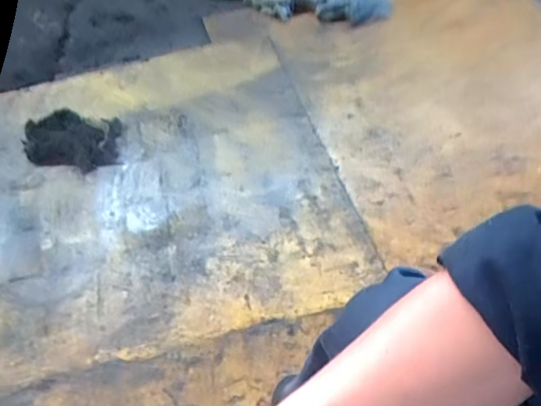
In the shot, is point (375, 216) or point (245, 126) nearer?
point (375, 216)

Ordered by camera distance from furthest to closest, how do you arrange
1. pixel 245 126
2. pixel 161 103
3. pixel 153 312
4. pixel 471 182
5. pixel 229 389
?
pixel 161 103
pixel 245 126
pixel 471 182
pixel 153 312
pixel 229 389

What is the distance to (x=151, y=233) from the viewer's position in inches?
41.75

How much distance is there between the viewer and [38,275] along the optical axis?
1008 millimetres

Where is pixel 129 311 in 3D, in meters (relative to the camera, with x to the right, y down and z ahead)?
(-0.280, 0.215, 0.931)

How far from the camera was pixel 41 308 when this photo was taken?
0.949m

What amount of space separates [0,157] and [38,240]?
363mm

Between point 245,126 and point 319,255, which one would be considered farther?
point 245,126

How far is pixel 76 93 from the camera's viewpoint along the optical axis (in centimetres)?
146.9

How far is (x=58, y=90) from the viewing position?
1.481 m

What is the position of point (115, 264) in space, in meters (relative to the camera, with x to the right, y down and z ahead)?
(-0.335, 0.132, 1.008)

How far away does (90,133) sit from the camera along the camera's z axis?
125.5cm

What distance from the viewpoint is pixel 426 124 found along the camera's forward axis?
113.7 cm

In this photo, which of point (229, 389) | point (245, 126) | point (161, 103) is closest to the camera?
point (229, 389)

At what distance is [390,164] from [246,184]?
1.128ft

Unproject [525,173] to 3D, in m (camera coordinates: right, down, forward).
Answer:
(0.547, -0.063, 1.002)

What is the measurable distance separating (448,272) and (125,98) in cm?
133.3

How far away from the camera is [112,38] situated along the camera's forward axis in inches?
64.88

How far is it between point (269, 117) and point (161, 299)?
60.0 centimetres

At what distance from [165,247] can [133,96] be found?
642 mm

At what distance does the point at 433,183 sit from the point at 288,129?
397mm

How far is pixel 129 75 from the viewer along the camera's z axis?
59.62 inches

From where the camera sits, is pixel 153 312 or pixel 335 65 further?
pixel 335 65
